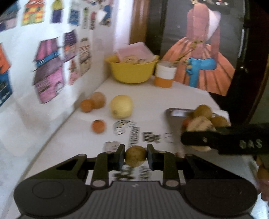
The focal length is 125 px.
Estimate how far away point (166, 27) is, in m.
0.619
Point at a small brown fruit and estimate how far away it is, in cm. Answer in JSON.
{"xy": [135, 156], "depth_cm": 13.8}
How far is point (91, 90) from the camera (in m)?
0.392
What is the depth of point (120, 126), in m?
0.279
